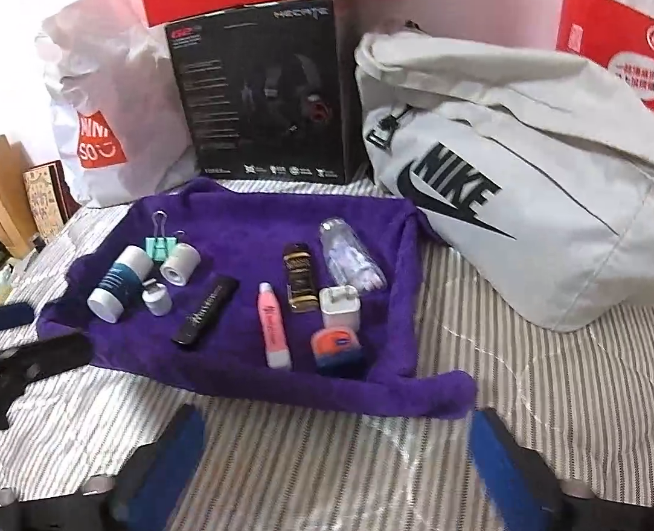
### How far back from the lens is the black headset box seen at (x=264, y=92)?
39 centimetres

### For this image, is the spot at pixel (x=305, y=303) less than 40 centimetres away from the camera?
Yes

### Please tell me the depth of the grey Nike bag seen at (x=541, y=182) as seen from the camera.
23 centimetres

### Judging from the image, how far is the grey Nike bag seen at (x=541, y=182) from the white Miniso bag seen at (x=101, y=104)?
45 centimetres

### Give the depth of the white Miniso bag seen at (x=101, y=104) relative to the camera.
35 centimetres

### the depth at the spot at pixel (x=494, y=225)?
27 centimetres

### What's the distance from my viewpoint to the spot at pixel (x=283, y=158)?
45 centimetres

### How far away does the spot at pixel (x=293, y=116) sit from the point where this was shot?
41 centimetres

